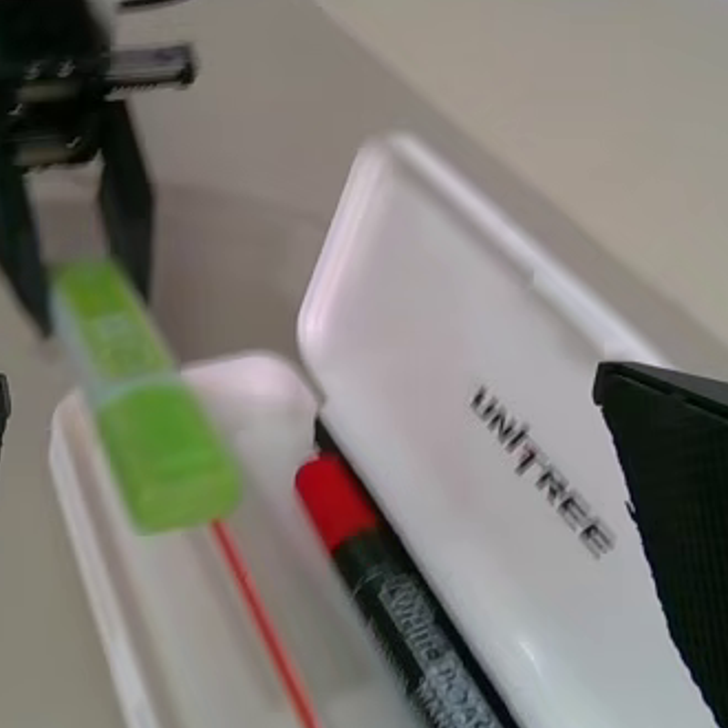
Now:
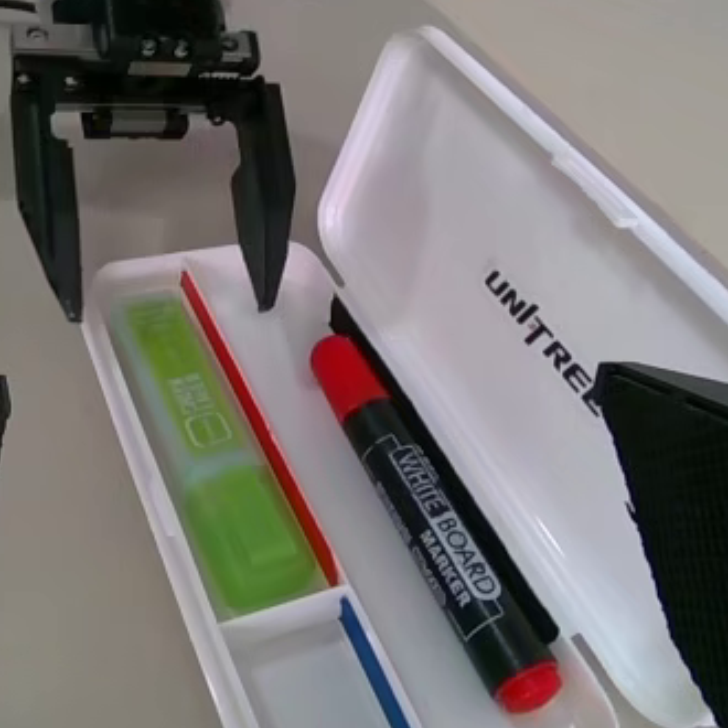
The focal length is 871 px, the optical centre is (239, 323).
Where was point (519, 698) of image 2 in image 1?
out of view
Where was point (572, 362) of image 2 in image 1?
[566, 496]
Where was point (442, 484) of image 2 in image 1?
[439, 627]
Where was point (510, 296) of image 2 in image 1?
[498, 419]
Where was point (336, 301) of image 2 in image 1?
[318, 420]
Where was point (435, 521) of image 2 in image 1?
[432, 672]
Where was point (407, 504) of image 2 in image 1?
[401, 650]
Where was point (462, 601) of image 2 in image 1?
out of view
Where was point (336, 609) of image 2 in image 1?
out of view
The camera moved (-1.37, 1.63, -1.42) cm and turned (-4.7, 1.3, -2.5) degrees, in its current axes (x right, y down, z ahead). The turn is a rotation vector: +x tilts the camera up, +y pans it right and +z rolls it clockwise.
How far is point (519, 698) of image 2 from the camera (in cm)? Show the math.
Match in image 1: out of view, so can't triangulate
Estimated depth: about 19.6 cm
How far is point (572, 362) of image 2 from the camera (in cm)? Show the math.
Match in image 1: (566, 496)
Lens distortion: small
Without the rotation = (566, 496) rotated by (4.7, -1.3, 2.5) degrees = (533, 435)
Shift in y = 435 - 362 = 73 px
Pixels from centre = 435 - 323 = 112 px
Depth = (focal length * move down - pixels from centre * move ahead) / shift = (871 * 1.63 - 112 * (-1.42)) / 73 = (1419.73 - (-159.04)) / 73 = 1578.77 / 73 = 21.6 cm
